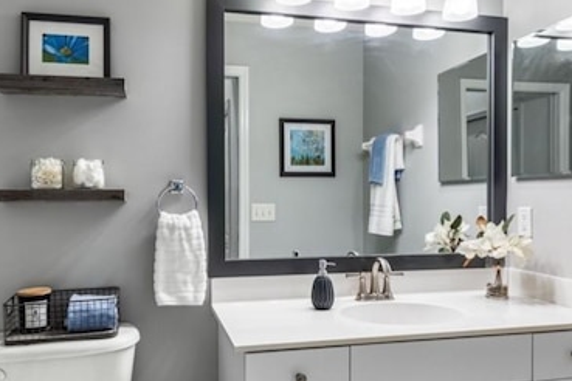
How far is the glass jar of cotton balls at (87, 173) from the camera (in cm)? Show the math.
Edge pixels: (72, 174), (105, 174)
Physical size ≈ 10.9 cm
Size in the image = 105 - 72 = 33 px
Focal length ≈ 520 px
Distance = focal length · physical size / size in the image = 520 · 10.9 / 33 = 171.8 cm
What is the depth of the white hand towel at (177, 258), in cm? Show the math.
Edge pixels: (179, 213), (179, 306)
Physical size ≈ 31.7 cm
Size in the image = 306 - 213 = 93 px
Distance = focal length · physical size / size in the image = 520 · 31.7 / 93 = 177.2 cm
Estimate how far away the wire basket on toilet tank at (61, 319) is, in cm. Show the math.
Edge pixels: (3, 318), (119, 310)
Physical size ≈ 36.7 cm
Size in the image = √((119 - 3)² + (318 - 310)²) = 116 px
Distance = focal length · physical size / size in the image = 520 · 36.7 / 116 = 164.5 cm
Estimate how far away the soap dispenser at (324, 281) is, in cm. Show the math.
Edge pixels: (323, 258), (322, 310)
Physical size ≈ 18.1 cm
Size in the image = √((323 - 322)² + (310 - 258)²) = 52 px
Distance = focal length · physical size / size in the image = 520 · 18.1 / 52 = 181.0 cm
